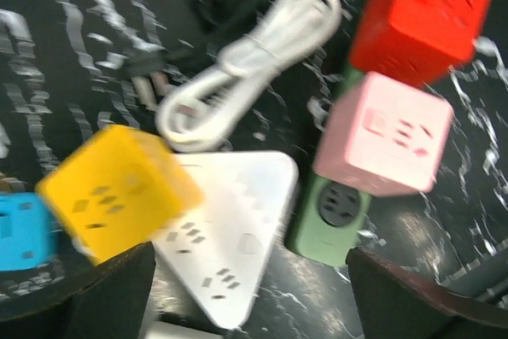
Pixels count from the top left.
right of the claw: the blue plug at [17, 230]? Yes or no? no
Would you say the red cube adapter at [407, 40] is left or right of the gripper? right
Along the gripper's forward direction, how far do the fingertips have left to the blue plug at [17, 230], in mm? roughly 59 mm
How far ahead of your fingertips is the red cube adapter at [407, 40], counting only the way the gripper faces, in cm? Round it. roughly 14 cm
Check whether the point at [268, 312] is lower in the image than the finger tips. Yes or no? yes
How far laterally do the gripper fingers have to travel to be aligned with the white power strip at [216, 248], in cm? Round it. left by 3 cm
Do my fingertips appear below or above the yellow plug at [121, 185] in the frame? below
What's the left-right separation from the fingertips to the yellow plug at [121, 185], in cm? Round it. left by 7 cm
